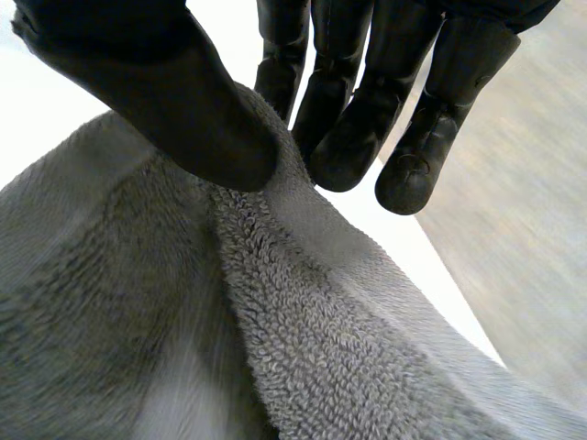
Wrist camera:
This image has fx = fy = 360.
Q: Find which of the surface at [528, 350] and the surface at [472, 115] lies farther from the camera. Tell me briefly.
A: Looks like the surface at [472, 115].
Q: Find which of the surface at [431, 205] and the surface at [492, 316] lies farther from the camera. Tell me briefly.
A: Looks like the surface at [431, 205].
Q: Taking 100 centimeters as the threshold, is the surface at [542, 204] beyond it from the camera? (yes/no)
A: no
